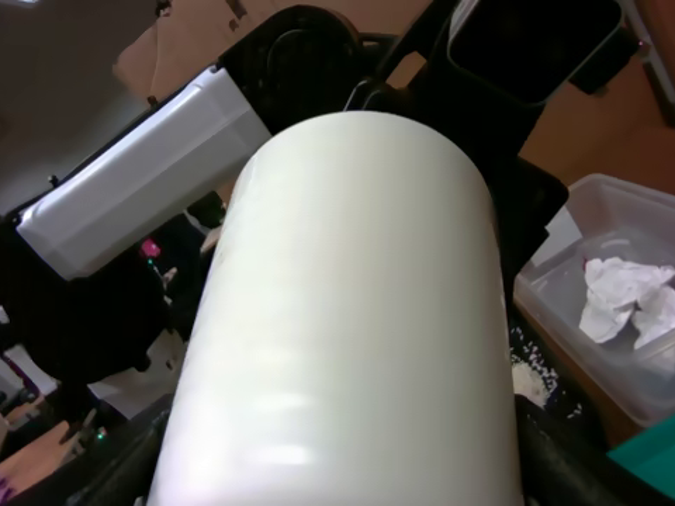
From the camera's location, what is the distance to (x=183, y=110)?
25.5 centimetres

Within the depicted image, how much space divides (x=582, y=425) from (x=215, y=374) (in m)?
0.506

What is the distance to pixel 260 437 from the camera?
0.065 meters

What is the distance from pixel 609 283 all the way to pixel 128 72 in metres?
0.876

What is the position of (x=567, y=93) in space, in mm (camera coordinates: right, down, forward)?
(442, -307, 865)

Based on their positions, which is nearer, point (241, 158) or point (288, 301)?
point (288, 301)

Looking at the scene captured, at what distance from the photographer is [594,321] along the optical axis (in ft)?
1.754

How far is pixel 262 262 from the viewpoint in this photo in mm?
84

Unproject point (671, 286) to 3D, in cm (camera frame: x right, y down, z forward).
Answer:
(38.6, 3.8, 51.8)

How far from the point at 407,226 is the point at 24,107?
459.4 cm

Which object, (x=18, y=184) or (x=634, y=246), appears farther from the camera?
(x=18, y=184)

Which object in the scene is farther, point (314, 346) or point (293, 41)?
point (293, 41)

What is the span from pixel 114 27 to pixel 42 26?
55.3 centimetres

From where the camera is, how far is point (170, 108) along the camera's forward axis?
0.848ft

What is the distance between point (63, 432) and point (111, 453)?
2382mm

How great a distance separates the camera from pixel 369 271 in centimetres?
7.8

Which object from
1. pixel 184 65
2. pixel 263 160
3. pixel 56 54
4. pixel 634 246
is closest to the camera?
pixel 263 160

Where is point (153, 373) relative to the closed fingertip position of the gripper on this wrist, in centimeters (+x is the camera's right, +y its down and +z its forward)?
(-14.0, 5.7, 25.2)

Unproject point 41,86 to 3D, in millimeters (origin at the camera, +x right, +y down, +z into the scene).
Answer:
(-2386, -1343, 3667)

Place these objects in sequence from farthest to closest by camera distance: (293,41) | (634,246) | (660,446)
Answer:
(634,246) > (660,446) > (293,41)

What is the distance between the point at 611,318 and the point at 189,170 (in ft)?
1.585

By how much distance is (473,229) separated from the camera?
9.5 cm

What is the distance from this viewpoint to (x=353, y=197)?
0.088 meters

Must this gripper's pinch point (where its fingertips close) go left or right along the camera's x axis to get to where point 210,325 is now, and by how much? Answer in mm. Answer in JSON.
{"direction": "left", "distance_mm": 24}

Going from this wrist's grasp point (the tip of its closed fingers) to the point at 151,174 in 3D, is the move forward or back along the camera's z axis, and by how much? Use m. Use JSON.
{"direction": "forward", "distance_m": 0.179}

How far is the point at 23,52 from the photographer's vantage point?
3593mm

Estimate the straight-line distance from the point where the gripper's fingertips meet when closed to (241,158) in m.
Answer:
0.199
